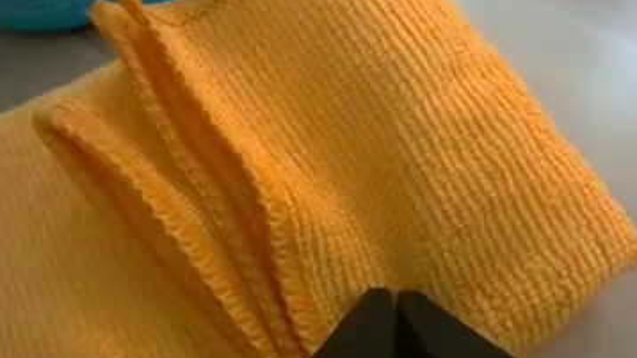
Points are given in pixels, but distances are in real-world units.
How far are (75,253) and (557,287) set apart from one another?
9.5 cm

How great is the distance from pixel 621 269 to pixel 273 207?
6.3 cm

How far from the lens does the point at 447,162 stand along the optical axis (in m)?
0.10

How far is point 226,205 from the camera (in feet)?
0.37

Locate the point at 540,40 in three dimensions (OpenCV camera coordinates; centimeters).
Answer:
(6.0, -3.7, 15.5)

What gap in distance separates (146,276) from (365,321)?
5.2cm

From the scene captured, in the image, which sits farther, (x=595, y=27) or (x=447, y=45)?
(x=595, y=27)

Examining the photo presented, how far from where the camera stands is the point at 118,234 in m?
0.12

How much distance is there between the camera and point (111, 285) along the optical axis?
0.386 feet

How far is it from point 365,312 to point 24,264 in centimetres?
7.6

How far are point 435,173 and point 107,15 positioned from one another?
0.264 feet

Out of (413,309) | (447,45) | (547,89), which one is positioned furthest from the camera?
(547,89)

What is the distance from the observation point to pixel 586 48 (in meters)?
0.15

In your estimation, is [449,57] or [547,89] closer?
[449,57]

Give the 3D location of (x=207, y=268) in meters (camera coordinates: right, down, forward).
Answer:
(-0.021, 0.017, 0.109)

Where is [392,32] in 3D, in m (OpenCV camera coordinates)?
(0.014, -0.028, 0.113)

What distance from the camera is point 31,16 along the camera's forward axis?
0.550 feet

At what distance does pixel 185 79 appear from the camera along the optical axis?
0.388ft

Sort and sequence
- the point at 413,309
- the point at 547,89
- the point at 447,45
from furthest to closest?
the point at 547,89 → the point at 447,45 → the point at 413,309

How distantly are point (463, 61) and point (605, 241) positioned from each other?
0.04 meters

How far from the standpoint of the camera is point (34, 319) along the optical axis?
0.12 meters

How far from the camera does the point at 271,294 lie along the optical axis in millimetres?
106
